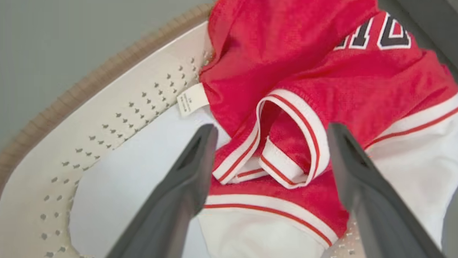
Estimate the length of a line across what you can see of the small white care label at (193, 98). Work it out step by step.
True size: about 2.8 cm
Edges: (178, 106), (205, 93)
Apparent size = sqrt((205 - 178)^2 + (106 - 93)^2) = 30 px
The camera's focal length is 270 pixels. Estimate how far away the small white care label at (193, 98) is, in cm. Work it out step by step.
Depth = focal length * true size / apparent size = 270 * 2.8 / 30 = 25.2 cm
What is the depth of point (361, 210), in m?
0.075
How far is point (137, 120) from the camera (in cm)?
23.7
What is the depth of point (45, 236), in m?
0.178
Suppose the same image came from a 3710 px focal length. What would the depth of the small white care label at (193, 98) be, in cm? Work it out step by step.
Depth = focal length * true size / apparent size = 3710 * 2.8 / 30 = 346.3 cm
